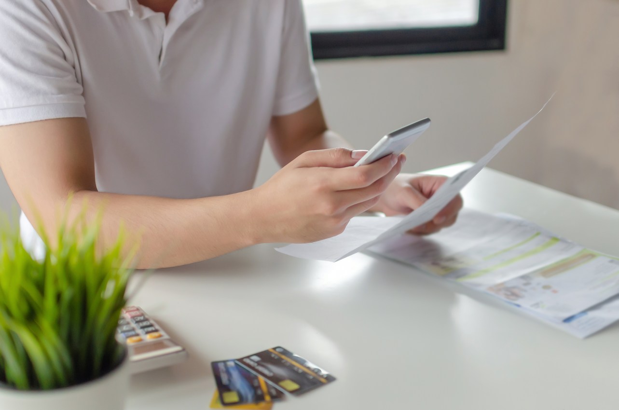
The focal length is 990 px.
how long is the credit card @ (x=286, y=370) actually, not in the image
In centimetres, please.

8.2 centimeters

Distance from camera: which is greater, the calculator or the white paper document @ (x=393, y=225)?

the white paper document

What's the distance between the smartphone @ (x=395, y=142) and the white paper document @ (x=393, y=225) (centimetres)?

17.5 centimeters

